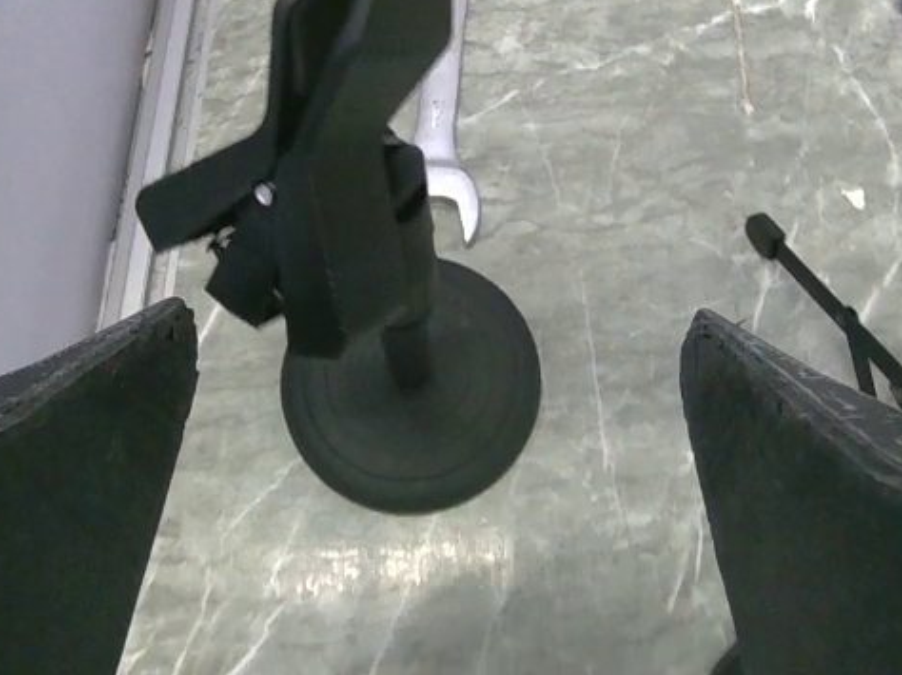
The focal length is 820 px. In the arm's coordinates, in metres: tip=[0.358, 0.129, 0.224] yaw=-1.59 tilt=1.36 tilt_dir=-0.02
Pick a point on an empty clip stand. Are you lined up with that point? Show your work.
Empty clip stand: pixel (417, 375)
Going straight down, the gripper lands at: (454, 496)
Gap right in the picture ≈ -0.016 m
Gap up in the picture ≈ 0.044 m
Picture right, in the arm's axes = (cos(yaw), sin(yaw)) = (cos(-1.59), sin(-1.59)) = (-0.019, -1.000)
Picture up, in the arm's axes = (-sin(yaw), cos(yaw)) = (1.000, -0.019)
Move = gap right × picture right + gap up × picture up = -0.016 × (-0.019, -1.000) + 0.044 × (1.000, -0.019) = (0.044, 0.015) m
Target = tip + move = (0.358, 0.129) + (0.044, 0.015) = (0.402, 0.144) m
Length of the move = √(0.044² + 0.015²) = 0.046 m
Lined up (within 0.02 m)? 0.046 ≥ 0.02, so no
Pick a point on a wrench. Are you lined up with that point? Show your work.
Wrench: pixel (438, 111)
Going straight down, the gripper lands at: (454, 496)
Gap right in the picture ≈ -0.013 m
Gap up in the picture ≈ 0.184 m
Picture right, in the arm's axes = (cos(yaw), sin(yaw)) = (cos(-1.59), sin(-1.59)) = (-0.019, -1.000)
Picture up, in the arm's axes = (-sin(yaw), cos(yaw)) = (1.000, -0.019)
Move = gap right × picture right + gap up × picture up = -0.013 × (-0.019, -1.000) + 0.184 × (1.000, -0.019) = (0.184, 0.010) m
Target = tip + move = (0.358, 0.129) + (0.184, 0.010) = (0.542, 0.139) m
Length of the move = √(0.184² + 0.010²) = 0.184 m
Lined up (within 0.02 m)? 0.184 ≥ 0.02, so no
